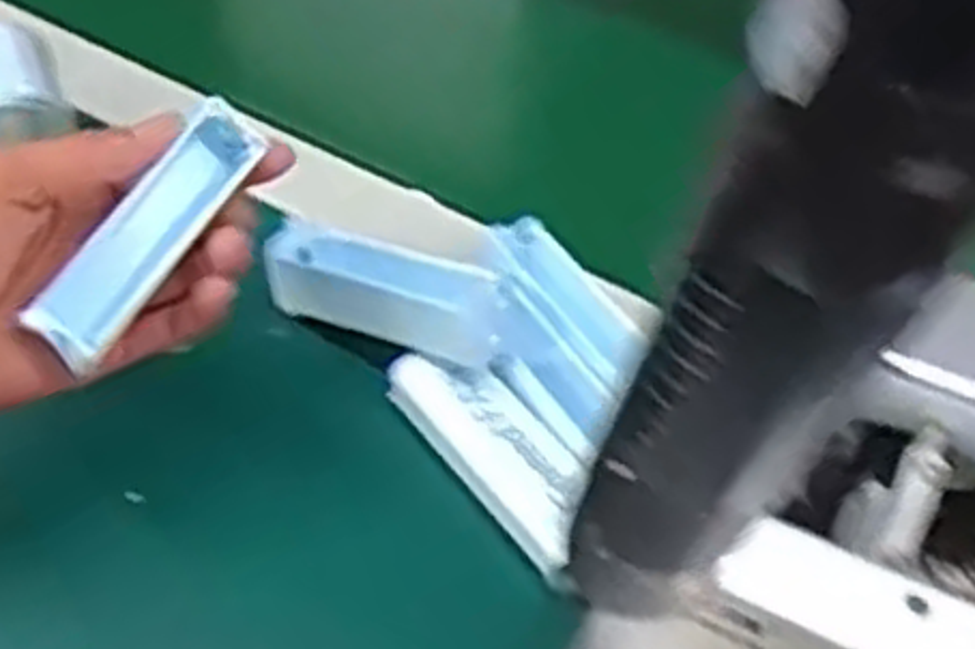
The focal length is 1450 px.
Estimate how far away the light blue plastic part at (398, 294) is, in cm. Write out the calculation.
Edges: (264, 264), (502, 325)
Physical size ≈ 9.4 cm
Apparent size = √((502 − 264)² + (325 − 264)²) = 246 px
Depth = focal length × physical size ÷ apparent size = 1450 × 9.4 ÷ 246 = 55.4 cm
